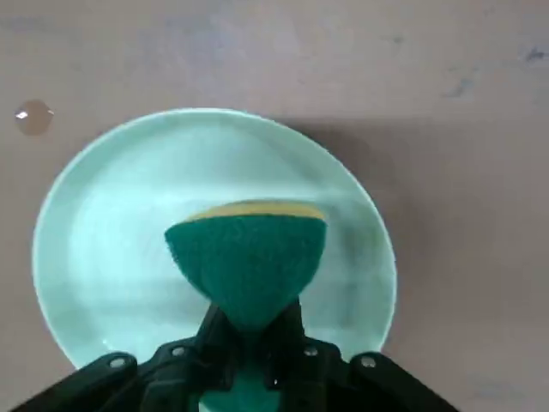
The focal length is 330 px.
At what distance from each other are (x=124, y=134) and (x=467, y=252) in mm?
182

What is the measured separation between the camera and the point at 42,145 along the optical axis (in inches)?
6.66

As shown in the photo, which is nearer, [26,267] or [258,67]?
[258,67]

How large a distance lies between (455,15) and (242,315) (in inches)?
6.14

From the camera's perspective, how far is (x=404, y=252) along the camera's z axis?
17.7 cm

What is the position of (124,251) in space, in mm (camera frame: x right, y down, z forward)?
(-83, 23, 181)

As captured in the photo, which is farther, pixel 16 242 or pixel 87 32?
pixel 16 242

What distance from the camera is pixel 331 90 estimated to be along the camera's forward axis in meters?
0.156

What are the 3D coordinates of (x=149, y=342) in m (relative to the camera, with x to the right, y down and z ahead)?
(-0.076, 0.079, 0.195)

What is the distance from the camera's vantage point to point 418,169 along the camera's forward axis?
16.4 centimetres

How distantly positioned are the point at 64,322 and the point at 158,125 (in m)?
0.121

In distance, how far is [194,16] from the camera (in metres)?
0.150

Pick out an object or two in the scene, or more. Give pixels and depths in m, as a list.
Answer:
- plate [150,257]: 0.182 m

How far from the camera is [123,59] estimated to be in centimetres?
15.6

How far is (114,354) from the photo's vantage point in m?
0.100

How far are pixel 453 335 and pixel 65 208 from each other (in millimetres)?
221

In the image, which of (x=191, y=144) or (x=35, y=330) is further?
(x=35, y=330)

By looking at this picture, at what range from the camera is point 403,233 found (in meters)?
0.174
